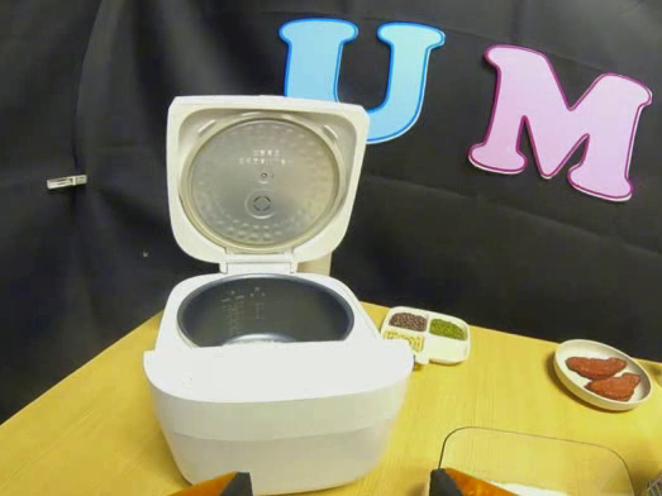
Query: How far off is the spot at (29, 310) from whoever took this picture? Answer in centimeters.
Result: The spot at (29, 310) sits about 75 centimeters away.
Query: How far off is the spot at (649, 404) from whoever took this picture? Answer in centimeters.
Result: The spot at (649, 404) sits about 48 centimeters away.
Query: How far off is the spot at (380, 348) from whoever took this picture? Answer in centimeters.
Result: The spot at (380, 348) sits about 32 centimeters away.
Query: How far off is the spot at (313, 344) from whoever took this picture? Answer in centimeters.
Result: The spot at (313, 344) sits about 32 centimeters away.
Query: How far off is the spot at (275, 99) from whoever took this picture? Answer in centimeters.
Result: The spot at (275, 99) sits about 44 centimeters away.
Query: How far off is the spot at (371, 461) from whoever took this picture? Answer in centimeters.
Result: The spot at (371, 461) sits about 33 centimeters away.
